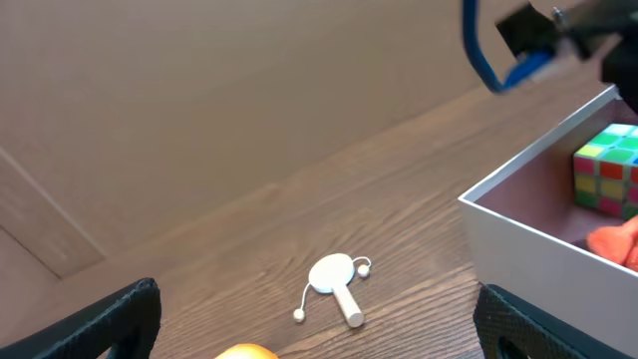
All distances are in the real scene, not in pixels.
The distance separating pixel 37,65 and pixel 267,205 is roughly 40.1 centimeters.
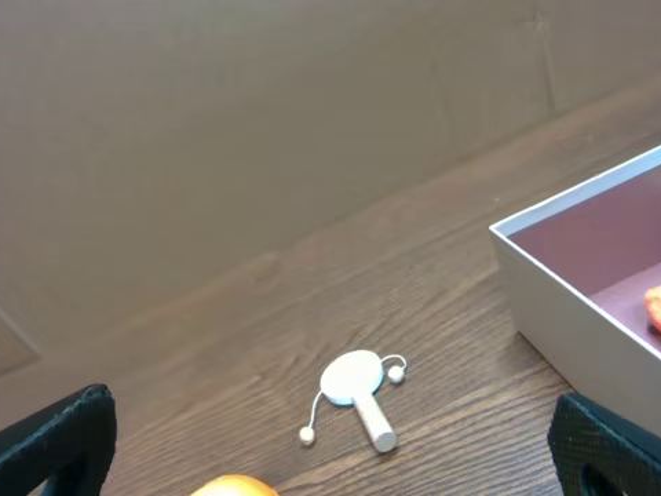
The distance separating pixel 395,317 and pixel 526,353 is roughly 11.9 centimeters.
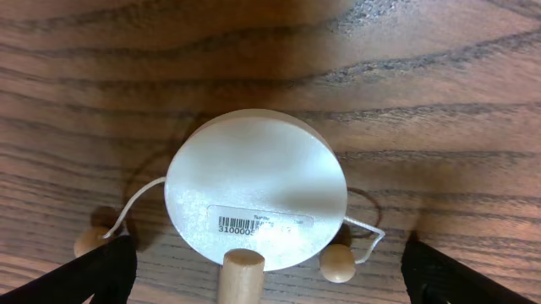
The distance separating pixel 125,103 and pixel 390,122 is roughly 7.4 centimeters.
